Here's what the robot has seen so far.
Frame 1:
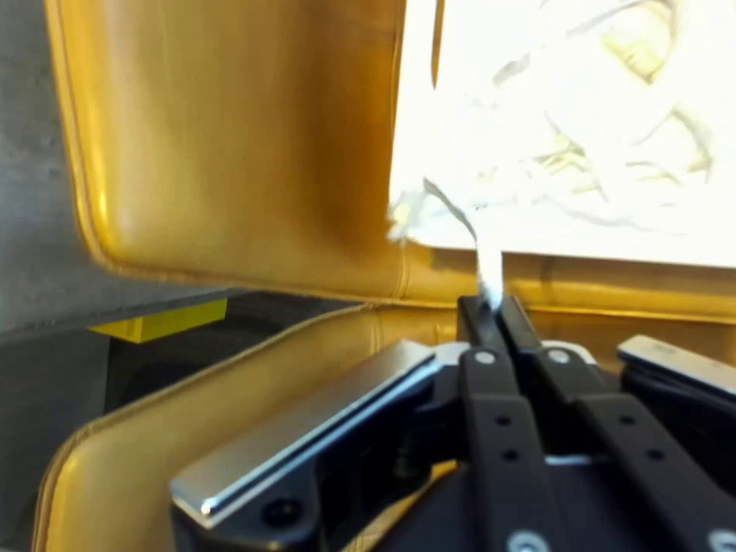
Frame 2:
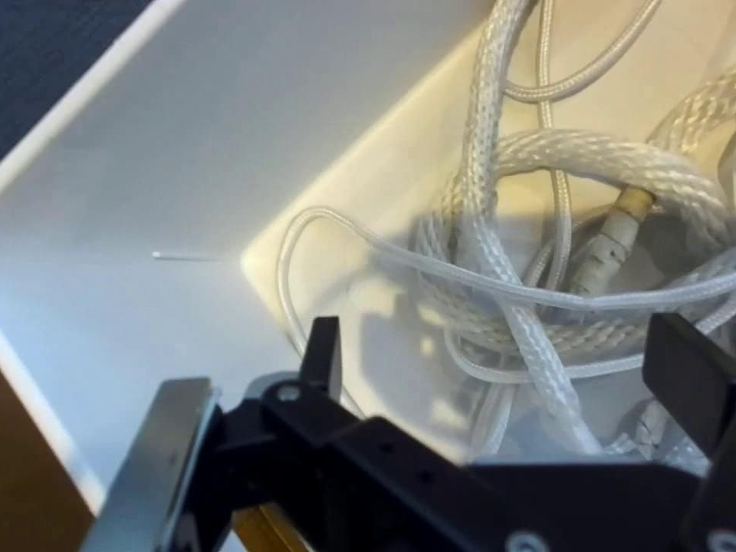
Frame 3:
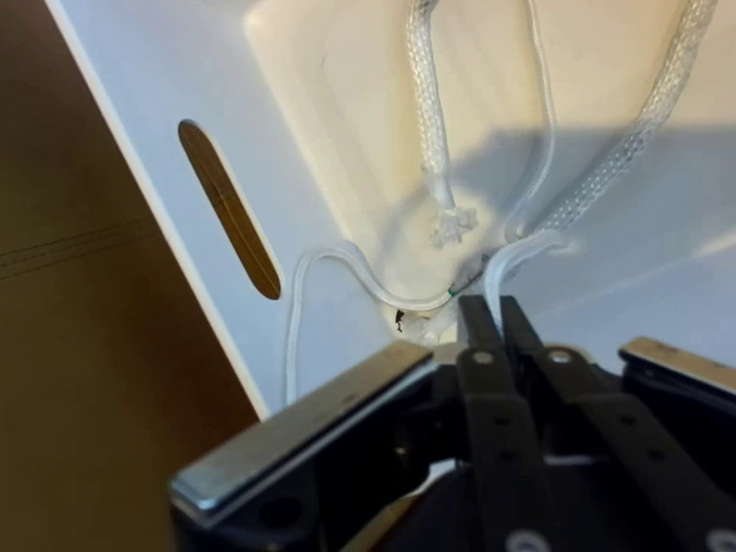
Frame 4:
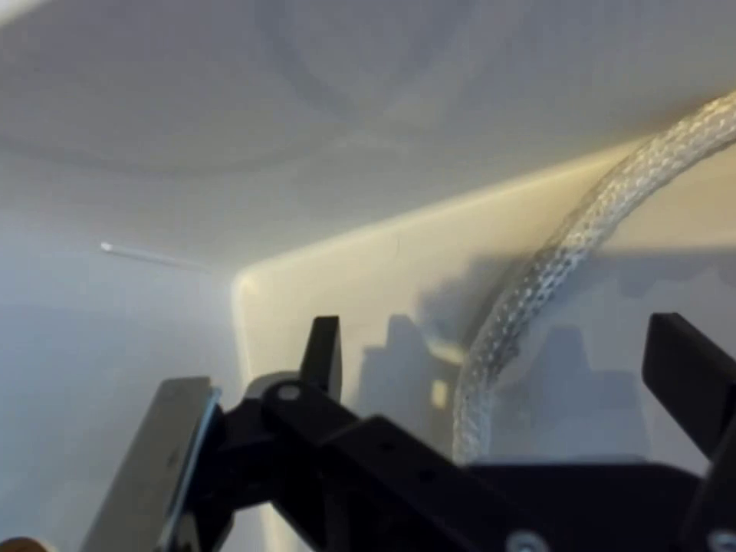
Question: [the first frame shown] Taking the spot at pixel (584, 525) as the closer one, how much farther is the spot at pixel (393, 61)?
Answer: 36.5 cm

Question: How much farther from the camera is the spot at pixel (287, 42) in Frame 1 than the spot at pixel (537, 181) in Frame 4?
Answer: 14.5 cm

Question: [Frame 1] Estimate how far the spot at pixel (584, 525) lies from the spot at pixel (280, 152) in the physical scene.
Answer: 29.0 cm

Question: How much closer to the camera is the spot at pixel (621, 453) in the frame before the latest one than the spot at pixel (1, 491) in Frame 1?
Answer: 110.8 cm

